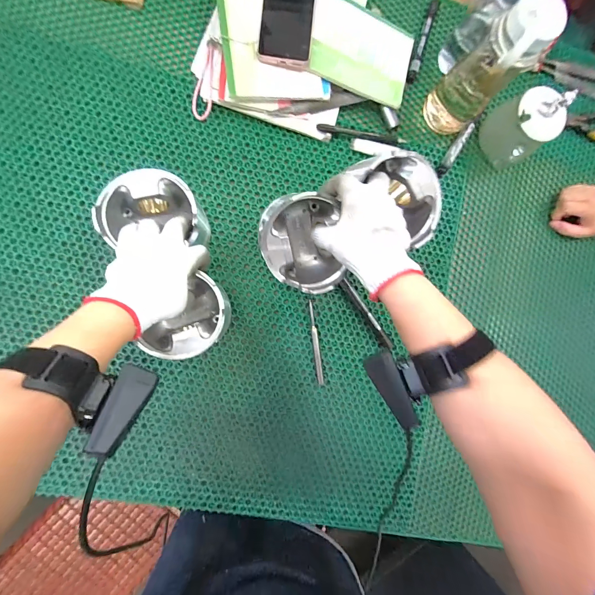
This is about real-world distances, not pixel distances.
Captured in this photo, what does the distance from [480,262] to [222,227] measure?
17.18 inches

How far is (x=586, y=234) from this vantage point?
48.4 cm

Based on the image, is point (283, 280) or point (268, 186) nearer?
point (283, 280)

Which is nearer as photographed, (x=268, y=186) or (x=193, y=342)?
(x=193, y=342)

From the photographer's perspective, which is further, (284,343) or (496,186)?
(496,186)

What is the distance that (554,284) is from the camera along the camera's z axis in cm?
51.6

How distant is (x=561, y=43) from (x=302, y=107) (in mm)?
533

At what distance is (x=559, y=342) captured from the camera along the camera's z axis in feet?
1.676

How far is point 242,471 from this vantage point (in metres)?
0.435

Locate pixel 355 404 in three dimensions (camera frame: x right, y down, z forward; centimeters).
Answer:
(9.4, 17.1, 45.8)

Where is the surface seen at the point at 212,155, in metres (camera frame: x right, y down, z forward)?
(-0.129, -0.217, 0.437)

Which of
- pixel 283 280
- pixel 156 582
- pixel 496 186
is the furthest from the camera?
pixel 496 186

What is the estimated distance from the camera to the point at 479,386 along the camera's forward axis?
0.705 feet

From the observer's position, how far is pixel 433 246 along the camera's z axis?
1.584 feet

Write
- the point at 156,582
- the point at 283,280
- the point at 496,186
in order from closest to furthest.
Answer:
the point at 283,280 → the point at 156,582 → the point at 496,186

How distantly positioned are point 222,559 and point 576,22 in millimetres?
1059

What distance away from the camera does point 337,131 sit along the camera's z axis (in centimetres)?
44.7

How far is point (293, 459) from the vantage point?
1.462 feet

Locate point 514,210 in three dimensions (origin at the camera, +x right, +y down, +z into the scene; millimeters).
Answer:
(385, -154, 507)

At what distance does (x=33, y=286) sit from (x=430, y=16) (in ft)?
2.427

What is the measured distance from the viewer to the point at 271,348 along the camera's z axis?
0.443 metres

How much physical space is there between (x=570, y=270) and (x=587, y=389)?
0.715 ft

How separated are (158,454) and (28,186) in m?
0.422
